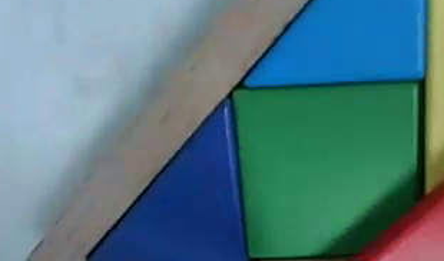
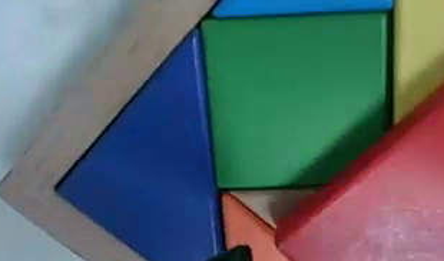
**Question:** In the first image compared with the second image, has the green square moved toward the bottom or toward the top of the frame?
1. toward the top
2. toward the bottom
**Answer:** 2.

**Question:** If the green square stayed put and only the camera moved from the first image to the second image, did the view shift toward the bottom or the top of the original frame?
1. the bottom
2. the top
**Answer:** 1.

